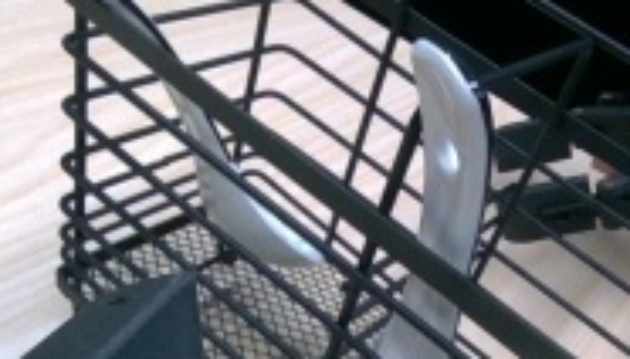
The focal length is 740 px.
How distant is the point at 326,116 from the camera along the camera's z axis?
0.408m

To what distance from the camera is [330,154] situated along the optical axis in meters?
0.383

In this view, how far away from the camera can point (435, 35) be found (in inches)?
8.43

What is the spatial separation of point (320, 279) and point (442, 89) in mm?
205

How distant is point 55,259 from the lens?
11.40 inches

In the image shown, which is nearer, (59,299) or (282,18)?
(59,299)

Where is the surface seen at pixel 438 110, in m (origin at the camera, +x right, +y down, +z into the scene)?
(0.020, -0.011, 0.118)

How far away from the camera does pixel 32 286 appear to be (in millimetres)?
278

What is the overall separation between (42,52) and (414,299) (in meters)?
0.305

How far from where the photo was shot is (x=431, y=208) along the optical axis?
0.132m

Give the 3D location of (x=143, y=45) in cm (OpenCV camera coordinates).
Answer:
(-3.5, -2.8, 16.8)

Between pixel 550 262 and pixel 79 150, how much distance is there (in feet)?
0.733

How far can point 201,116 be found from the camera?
0.681ft

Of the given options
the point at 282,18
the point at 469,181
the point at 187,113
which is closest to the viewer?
the point at 469,181

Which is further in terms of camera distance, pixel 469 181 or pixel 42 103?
pixel 42 103

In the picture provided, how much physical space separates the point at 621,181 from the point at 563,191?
0.024 meters

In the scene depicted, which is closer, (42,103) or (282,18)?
(42,103)

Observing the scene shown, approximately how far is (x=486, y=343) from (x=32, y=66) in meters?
0.252

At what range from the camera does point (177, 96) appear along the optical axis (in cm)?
20.4

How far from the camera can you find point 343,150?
388 millimetres

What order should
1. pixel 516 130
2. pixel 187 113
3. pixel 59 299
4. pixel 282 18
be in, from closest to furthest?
pixel 187 113 → pixel 59 299 → pixel 516 130 → pixel 282 18

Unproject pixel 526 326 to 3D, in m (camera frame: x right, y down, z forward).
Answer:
(0.036, 0.025, 0.121)

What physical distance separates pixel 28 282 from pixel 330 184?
0.174m
